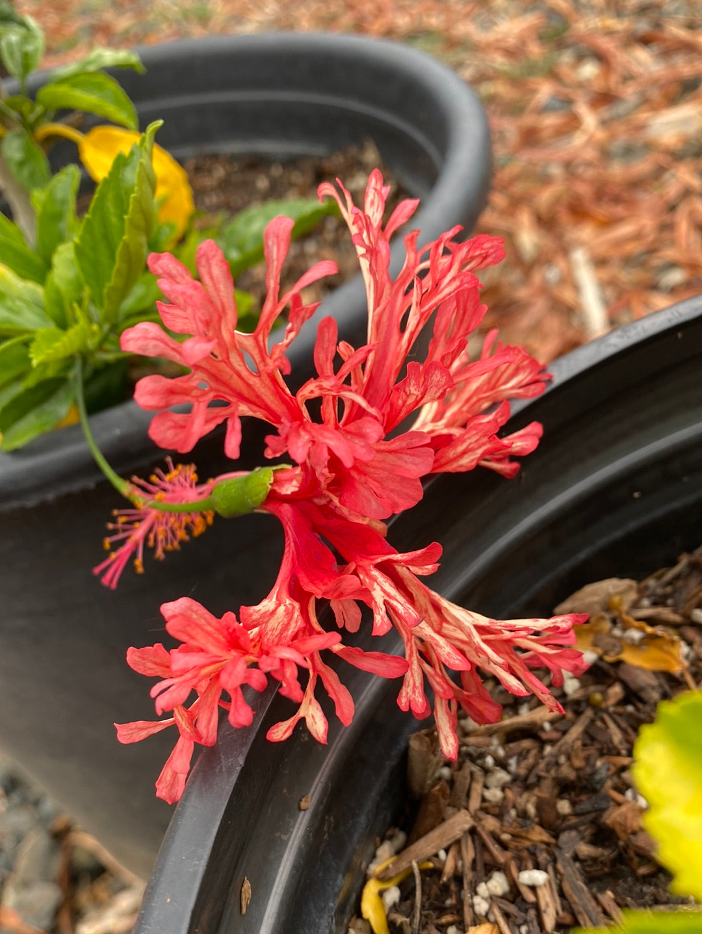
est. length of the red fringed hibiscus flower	7.1 cm.
